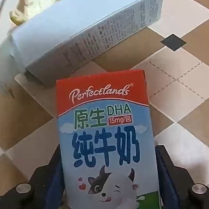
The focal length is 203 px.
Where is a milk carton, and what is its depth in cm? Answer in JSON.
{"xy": [107, 151], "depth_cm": 9.4}
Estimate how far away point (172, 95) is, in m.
0.13
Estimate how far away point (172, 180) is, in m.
0.08
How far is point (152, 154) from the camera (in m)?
0.09
